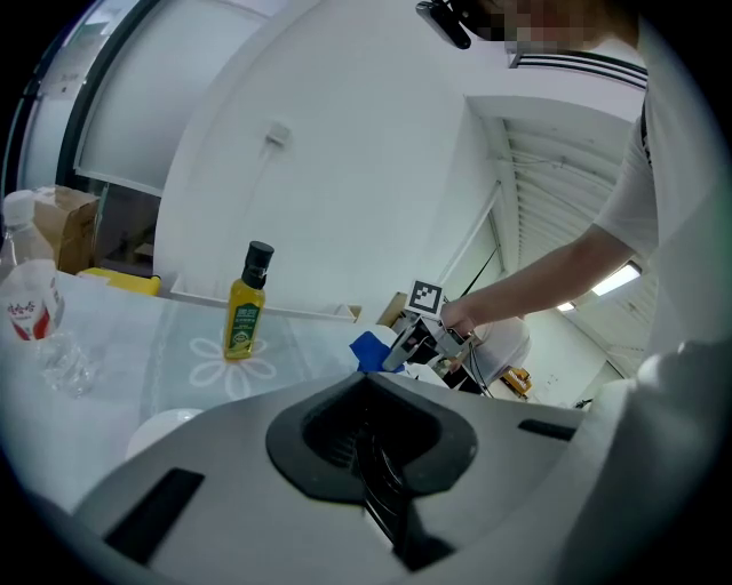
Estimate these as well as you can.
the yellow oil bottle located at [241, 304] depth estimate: 206mm
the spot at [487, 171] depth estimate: 1359mm
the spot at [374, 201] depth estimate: 954mm
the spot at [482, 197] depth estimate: 1536mm
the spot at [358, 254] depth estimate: 1109mm
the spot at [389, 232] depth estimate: 1145mm
